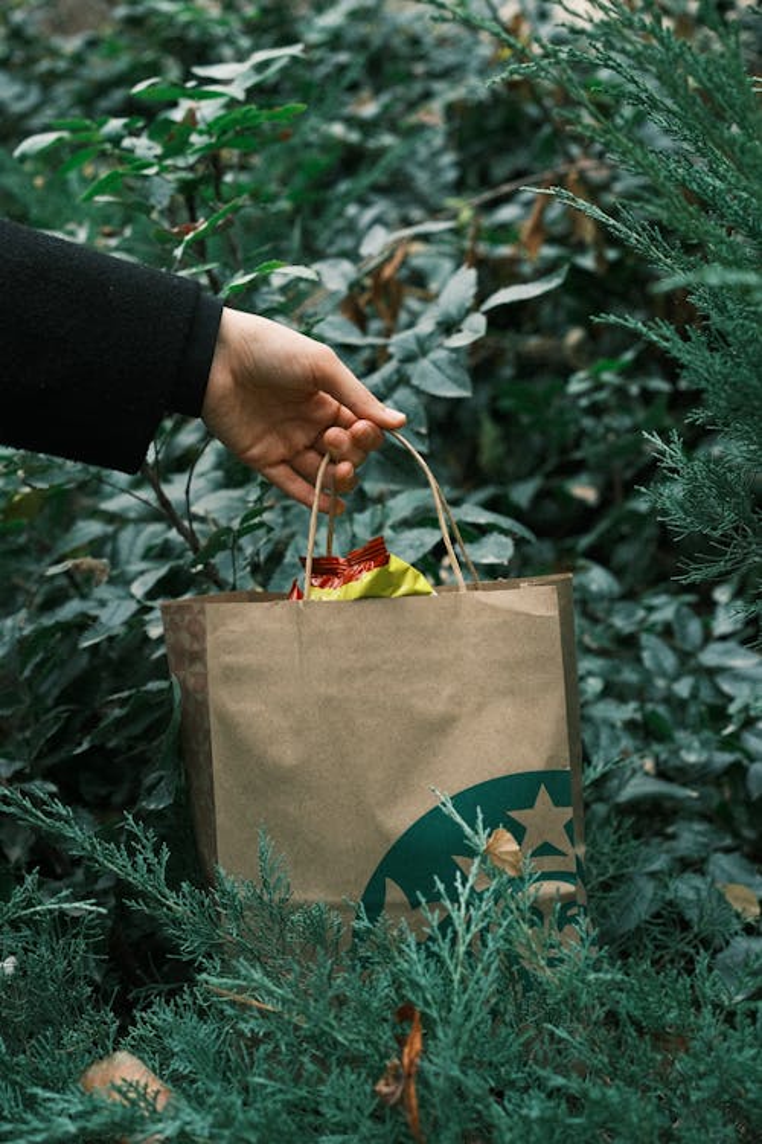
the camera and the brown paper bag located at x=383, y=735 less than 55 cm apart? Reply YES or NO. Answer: NO
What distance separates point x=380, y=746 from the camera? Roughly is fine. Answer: 109 cm
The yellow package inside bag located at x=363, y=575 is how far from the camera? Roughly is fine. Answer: 112 cm
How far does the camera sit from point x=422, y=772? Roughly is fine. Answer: 110 cm
